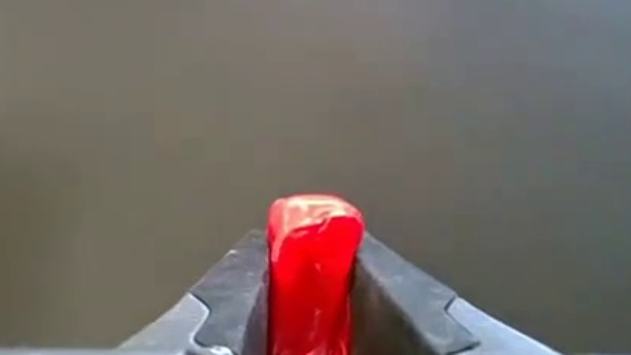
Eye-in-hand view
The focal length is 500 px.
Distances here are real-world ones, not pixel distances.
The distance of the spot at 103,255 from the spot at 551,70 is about 237 millimetres.
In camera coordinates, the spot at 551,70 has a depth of 254 millimetres.
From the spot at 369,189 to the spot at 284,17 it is 98 millimetres.
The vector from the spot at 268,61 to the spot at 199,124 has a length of 48 millimetres.
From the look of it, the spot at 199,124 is 250 millimetres from the camera.
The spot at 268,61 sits 254 millimetres from the camera.
